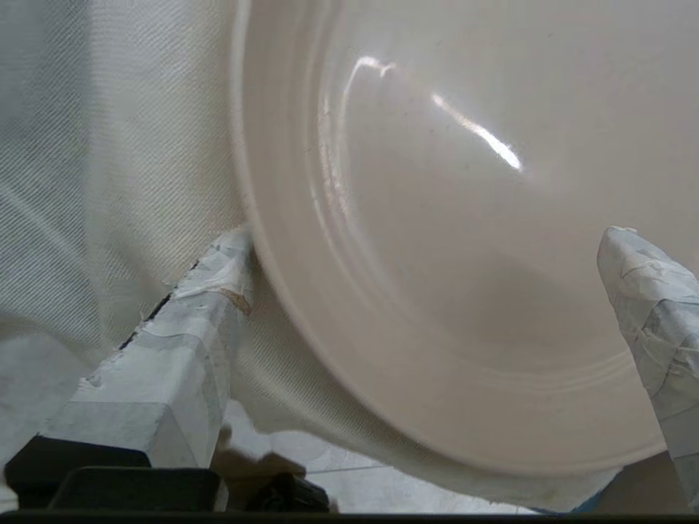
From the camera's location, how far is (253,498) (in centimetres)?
61.2

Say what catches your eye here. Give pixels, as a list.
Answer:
- round cream-beige plate (509, 219)

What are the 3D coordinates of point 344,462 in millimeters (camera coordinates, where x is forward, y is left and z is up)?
(658, 5, -279)

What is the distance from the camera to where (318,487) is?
638mm

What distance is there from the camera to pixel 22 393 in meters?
0.561

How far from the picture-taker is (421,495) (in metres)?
0.688

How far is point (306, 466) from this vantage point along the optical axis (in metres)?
0.644

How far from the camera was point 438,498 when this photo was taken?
701 millimetres

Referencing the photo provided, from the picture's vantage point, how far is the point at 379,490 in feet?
2.201

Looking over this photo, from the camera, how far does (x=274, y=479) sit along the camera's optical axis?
2.065ft
